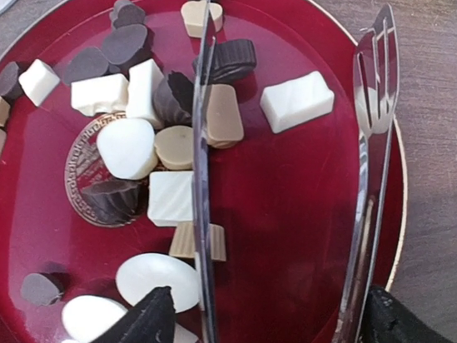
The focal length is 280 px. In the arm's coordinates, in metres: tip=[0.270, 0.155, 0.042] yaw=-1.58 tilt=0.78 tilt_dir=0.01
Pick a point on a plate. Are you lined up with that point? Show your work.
Plate: at (285, 187)
Where the gripper would land if it went straight down: (268, 292)
Error right in the image: about 0.010 m
Error up in the image: about 0.052 m
Image right, in the arm's axes = (cos(yaw), sin(yaw)) = (cos(-1.58), sin(-1.58)) = (-0.009, -1.000)
Image up, in the arm's axes = (-sin(yaw), cos(yaw)) = (1.000, -0.009)
Move = error right * image right + error up * image up = 0.010 * (-0.009, -1.000) + 0.052 * (1.000, -0.009) = (0.052, -0.010) m
Target = tip + move = (0.270, 0.155) + (0.052, -0.010) = (0.322, 0.145) m
Distance to move = sqrt(0.052^2 + (-0.010)^2) = 0.053 m
Lined up (within 0.02 m)? 0.053 >= 0.02, so no
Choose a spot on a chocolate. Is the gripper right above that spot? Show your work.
Chocolate: at (42, 289)
Where the gripper would land if it went straight down: (268, 292)
Error right in the image: about -0.120 m
Error up in the image: about -0.010 m
Image right, in the arm's axes = (cos(yaw), sin(yaw)) = (cos(-1.58), sin(-1.58)) = (-0.009, -1.000)
Image up, in the arm's axes = (-sin(yaw), cos(yaw)) = (1.000, -0.009)
Move = error right * image right + error up * image up = -0.120 * (-0.009, -1.000) + (-0.010) * (1.000, -0.009) = (-0.009, 0.120) m
Target = tip + move = (0.270, 0.155) + (-0.009, 0.120) = (0.261, 0.275) m
Distance to move = sqrt((-0.009)^2 + 0.120^2) = 0.120 m
Lined up (within 0.02 m)? 0.120 >= 0.02, so no
